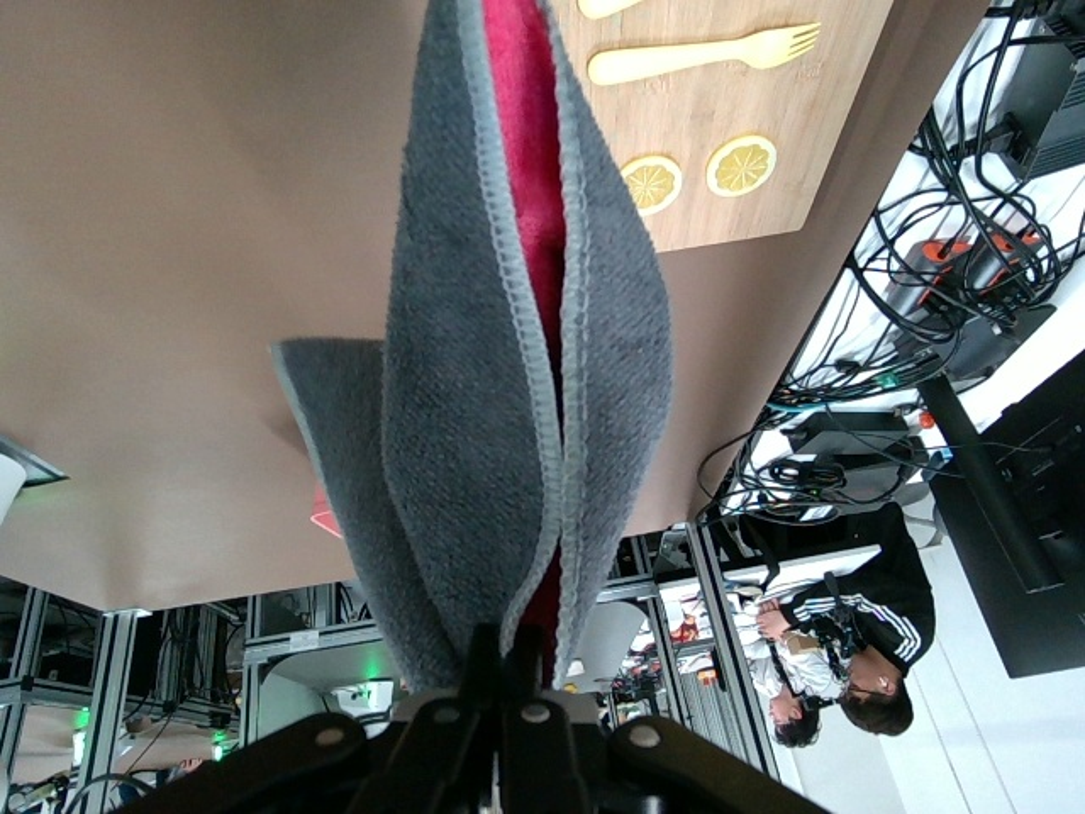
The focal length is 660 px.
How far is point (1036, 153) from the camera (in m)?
0.540
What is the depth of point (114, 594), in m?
1.168
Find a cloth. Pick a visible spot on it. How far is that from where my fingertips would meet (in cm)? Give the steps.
Where the fingertips would meet: pixel (506, 662), depth ≈ 16.4 cm
Cloth: pixel (521, 419), depth ≈ 15.1 cm
Forward = object depth - fingertip depth = 15.1 - 16.4 = -1.3 cm
Right of the fingertips ≈ 0.4 cm
Down from the fingertips ≈ -6.1 cm
Distance = √(forward² + right² + down²) = √((-1.3)² + 0.4² + (-6.1)²) = 6.2 cm
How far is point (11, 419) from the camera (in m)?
0.677
